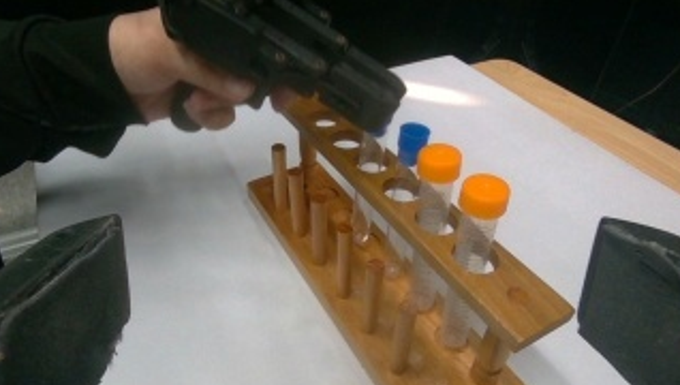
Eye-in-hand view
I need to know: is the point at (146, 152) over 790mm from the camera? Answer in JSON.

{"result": false}

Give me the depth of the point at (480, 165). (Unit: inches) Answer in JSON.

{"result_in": 17.3}

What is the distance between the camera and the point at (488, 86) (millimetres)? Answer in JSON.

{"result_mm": 561}

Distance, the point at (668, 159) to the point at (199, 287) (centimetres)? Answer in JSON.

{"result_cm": 47.1}

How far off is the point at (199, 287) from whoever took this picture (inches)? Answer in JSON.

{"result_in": 12.6}

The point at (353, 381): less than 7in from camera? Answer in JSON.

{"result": false}

